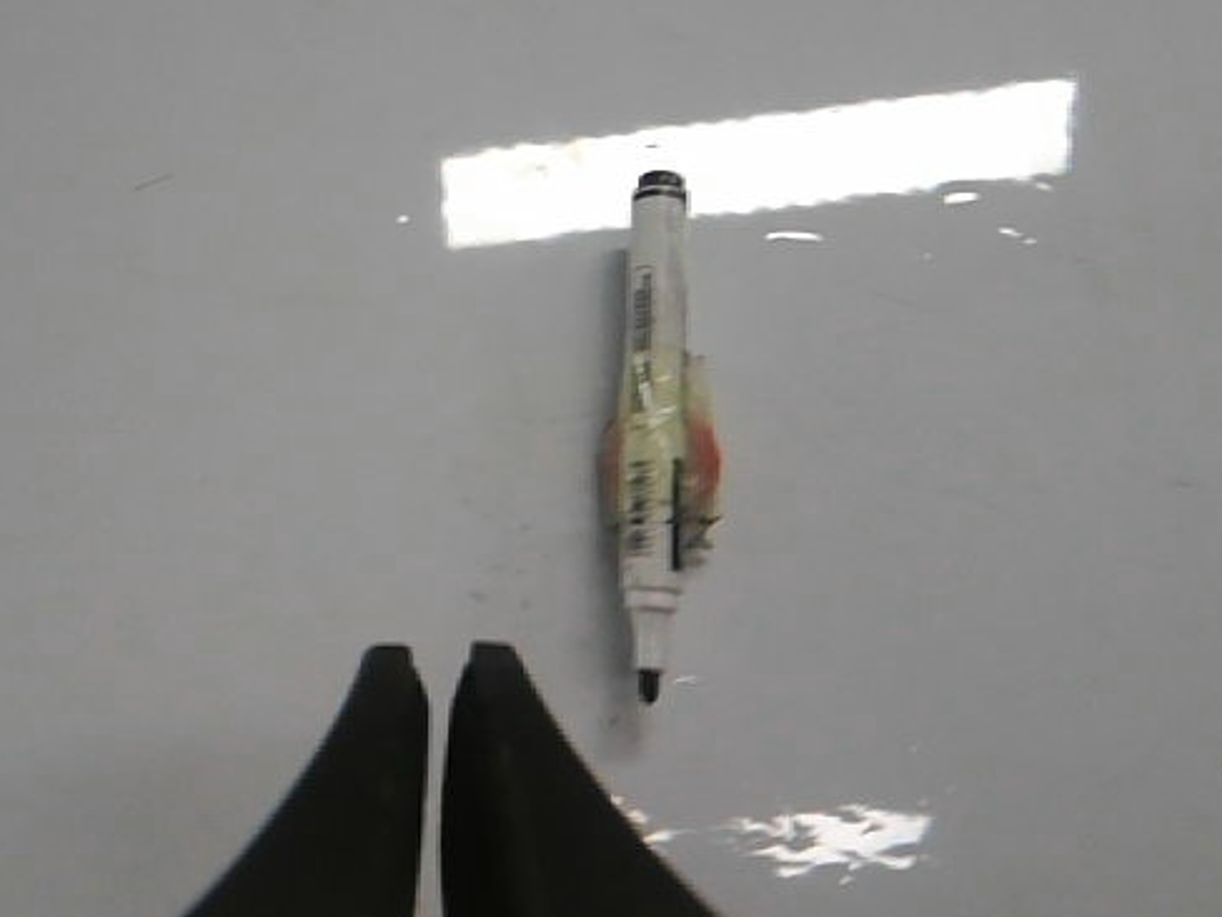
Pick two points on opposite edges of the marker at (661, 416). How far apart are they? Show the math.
Real span ≈ 12.7 cm
Opposite edges: (661, 171), (661, 677)
Span in pixels = 677 − 171 = 506 px
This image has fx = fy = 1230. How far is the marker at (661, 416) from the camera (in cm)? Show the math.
Depth = focal length × real span / span in pixels = 1230 × 12.7 / 506 = 30.9 cm
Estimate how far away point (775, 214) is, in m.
0.346
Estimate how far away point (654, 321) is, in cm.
30.9
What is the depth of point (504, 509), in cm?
32.1
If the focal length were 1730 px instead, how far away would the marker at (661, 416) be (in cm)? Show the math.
Depth = focal length × real span / span in pixels = 1730 × 12.7 / 506 = 43.4 cm
